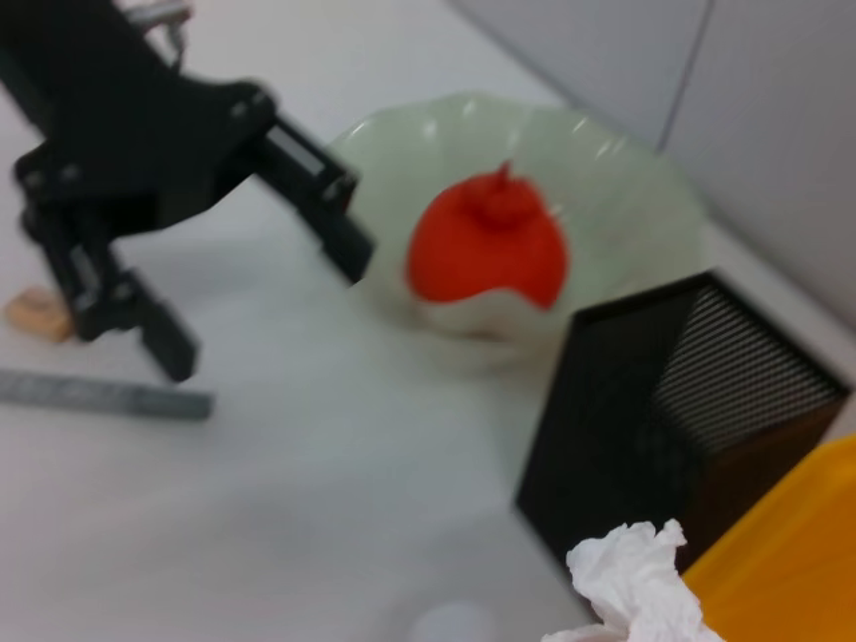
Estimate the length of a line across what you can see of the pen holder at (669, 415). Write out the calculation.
True span ≈ 12.6 cm
Opposite edges: (539, 537), (760, 316)
Span in the image = sqrt((760 - 539)^2 + (537 - 316)^2) = 313 px
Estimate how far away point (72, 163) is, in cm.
26.4
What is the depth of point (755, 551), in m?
0.251
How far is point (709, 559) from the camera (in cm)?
25.6
